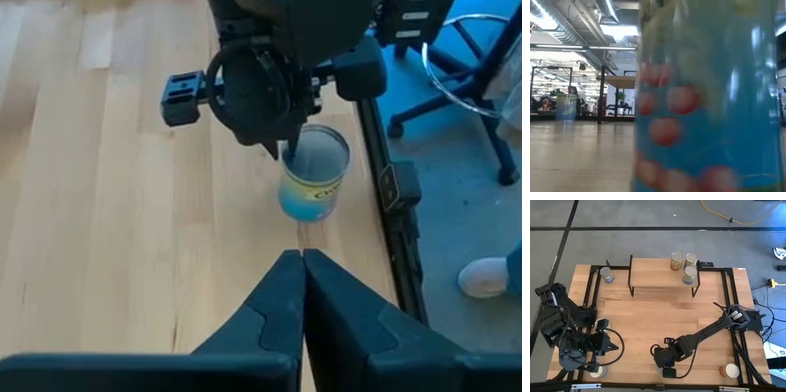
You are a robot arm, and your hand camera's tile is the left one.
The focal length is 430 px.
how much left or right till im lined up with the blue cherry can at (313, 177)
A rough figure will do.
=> right: 4 cm
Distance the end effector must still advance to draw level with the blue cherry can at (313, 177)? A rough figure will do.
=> 30 cm
